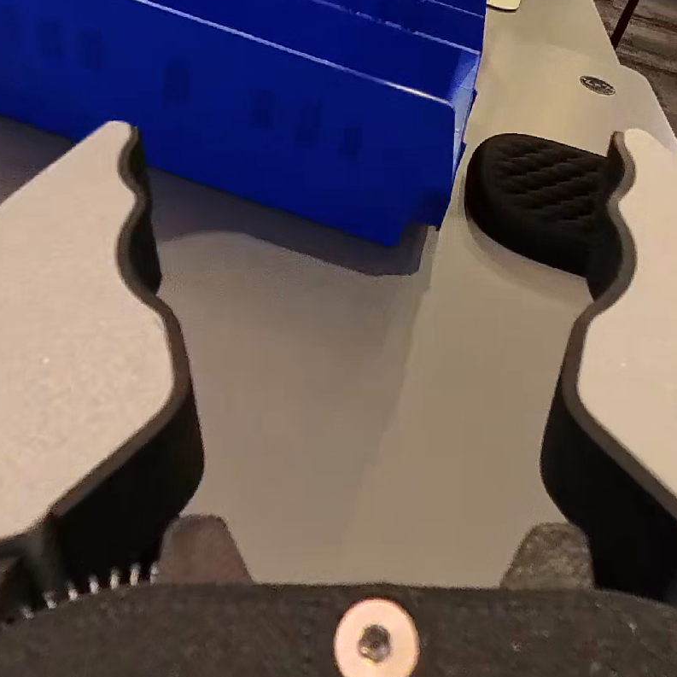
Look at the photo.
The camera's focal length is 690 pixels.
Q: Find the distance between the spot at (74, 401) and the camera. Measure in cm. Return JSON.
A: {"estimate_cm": 7.7}
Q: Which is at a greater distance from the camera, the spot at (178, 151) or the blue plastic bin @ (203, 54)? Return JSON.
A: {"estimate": "spot at (178, 151)"}
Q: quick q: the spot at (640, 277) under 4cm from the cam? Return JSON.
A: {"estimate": false}
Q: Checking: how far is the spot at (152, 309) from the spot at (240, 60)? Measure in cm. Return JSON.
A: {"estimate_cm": 25.7}
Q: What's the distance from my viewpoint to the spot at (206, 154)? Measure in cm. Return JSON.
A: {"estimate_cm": 35.9}
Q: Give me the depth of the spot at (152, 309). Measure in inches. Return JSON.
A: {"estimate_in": 3.4}
